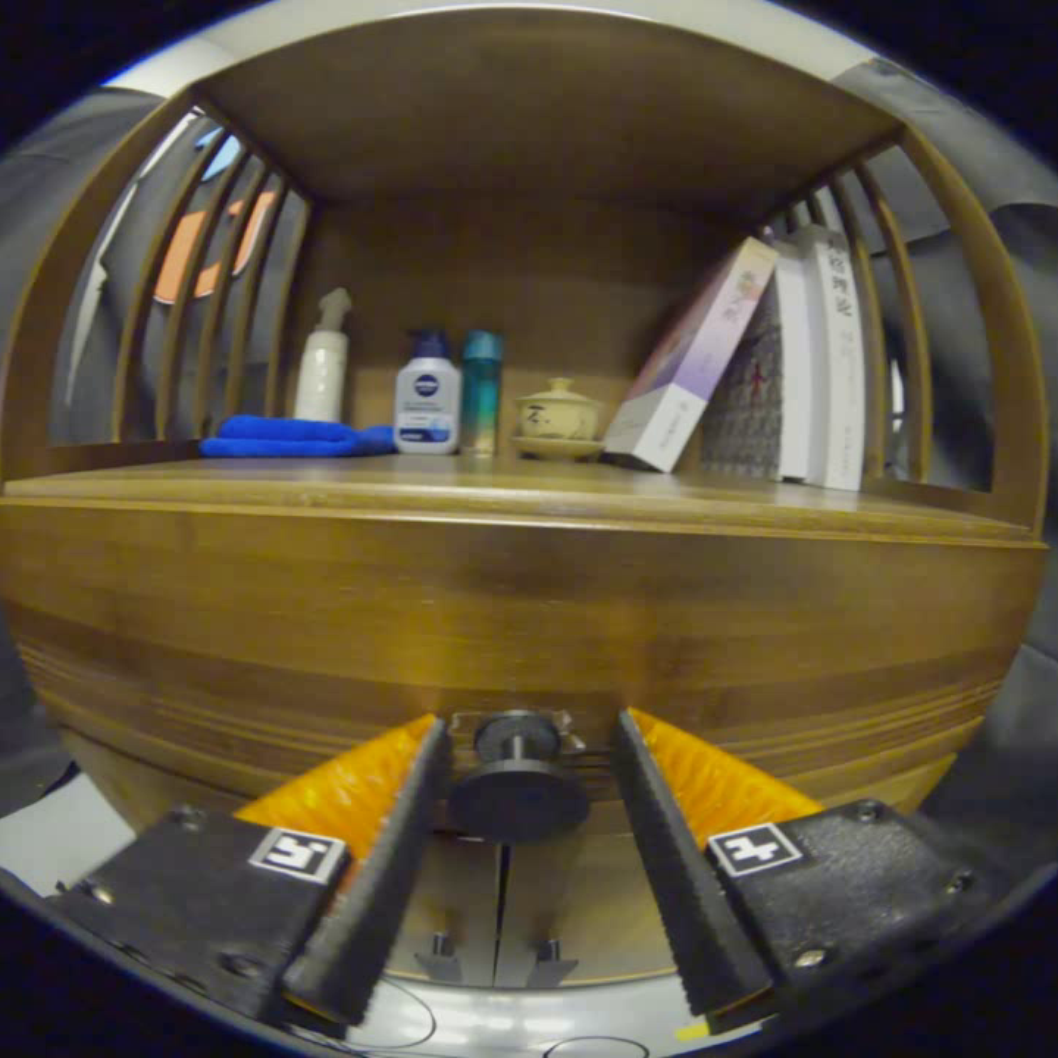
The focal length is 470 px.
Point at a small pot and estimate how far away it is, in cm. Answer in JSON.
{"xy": [557, 416], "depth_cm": 39.6}
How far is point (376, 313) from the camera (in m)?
0.450
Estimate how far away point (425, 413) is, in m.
0.428
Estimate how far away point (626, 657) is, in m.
0.137
